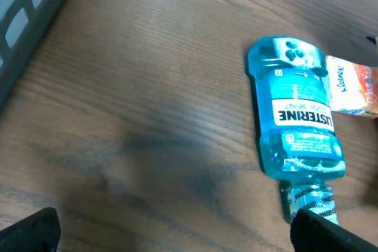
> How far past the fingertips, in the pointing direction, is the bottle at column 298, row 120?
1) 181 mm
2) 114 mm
2)
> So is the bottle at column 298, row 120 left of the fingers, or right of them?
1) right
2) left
1)
